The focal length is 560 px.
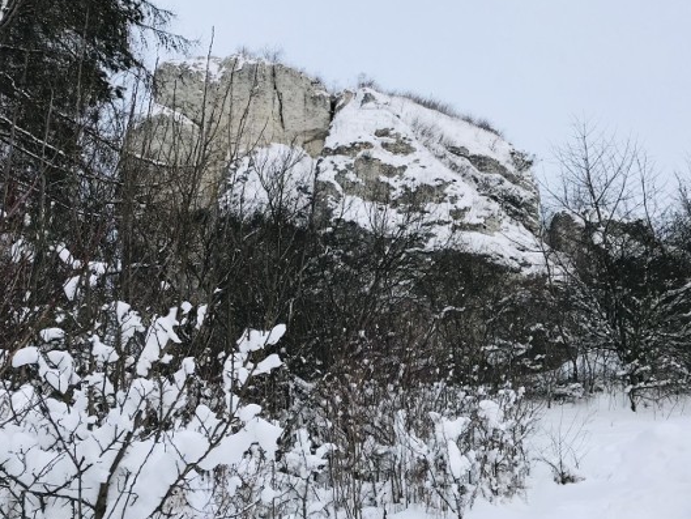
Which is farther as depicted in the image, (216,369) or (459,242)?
(459,242)

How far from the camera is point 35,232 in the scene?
10.4 ft

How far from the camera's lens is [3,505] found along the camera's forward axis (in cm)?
279

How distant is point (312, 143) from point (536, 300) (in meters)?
10.5

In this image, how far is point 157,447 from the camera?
7.51 ft

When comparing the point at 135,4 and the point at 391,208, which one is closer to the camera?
the point at 135,4

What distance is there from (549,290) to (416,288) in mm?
2899

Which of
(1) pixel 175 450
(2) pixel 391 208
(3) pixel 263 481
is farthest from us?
(2) pixel 391 208

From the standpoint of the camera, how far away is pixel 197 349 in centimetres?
482

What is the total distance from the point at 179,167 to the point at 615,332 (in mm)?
9161

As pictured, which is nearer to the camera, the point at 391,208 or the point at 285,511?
the point at 285,511

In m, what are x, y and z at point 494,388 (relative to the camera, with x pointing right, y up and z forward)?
(2.25, -1.95, 8.48)

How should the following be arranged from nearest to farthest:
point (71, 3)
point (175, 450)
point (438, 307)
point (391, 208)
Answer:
point (175, 450) → point (71, 3) → point (438, 307) → point (391, 208)

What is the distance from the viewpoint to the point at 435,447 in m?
4.75

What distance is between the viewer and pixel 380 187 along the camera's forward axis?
15191 millimetres

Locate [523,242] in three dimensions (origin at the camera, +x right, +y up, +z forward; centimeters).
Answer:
(501, 48, 1568)

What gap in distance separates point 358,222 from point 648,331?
627 cm

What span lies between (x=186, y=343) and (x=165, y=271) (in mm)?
2869

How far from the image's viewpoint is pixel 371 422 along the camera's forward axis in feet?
16.9

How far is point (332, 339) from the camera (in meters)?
7.40

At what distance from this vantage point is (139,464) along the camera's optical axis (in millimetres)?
2101

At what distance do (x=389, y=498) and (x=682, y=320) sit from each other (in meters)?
8.45

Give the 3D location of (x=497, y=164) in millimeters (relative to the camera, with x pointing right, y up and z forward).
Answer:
(5469, 3447, 19987)
